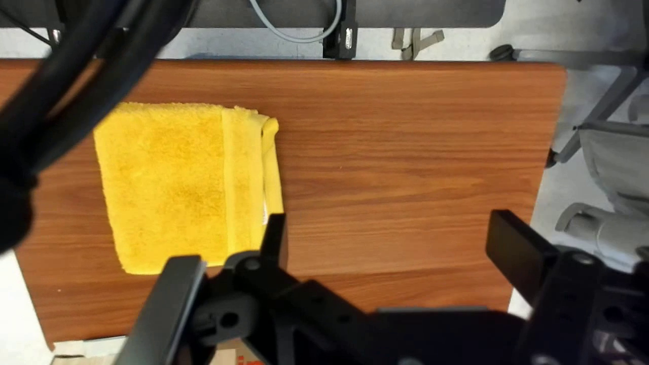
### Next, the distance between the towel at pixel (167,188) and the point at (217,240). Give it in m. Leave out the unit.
0.071

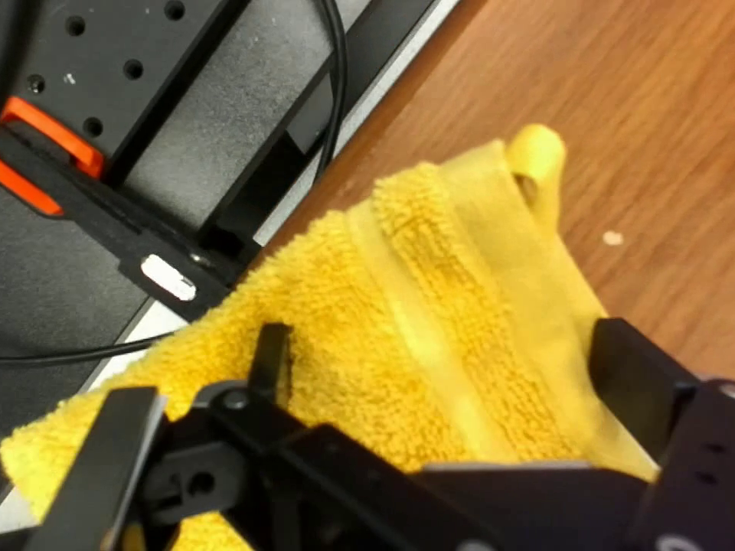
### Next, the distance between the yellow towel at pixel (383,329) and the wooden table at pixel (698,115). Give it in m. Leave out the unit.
0.115

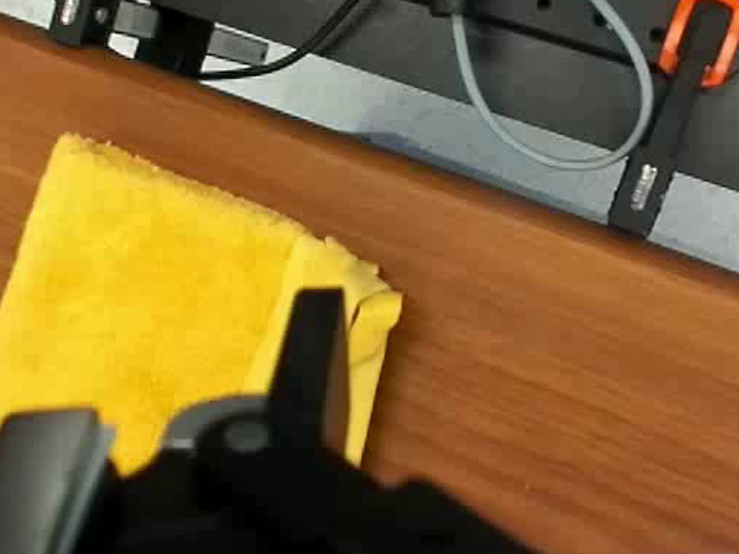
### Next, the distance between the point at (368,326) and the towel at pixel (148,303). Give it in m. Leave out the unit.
0.093

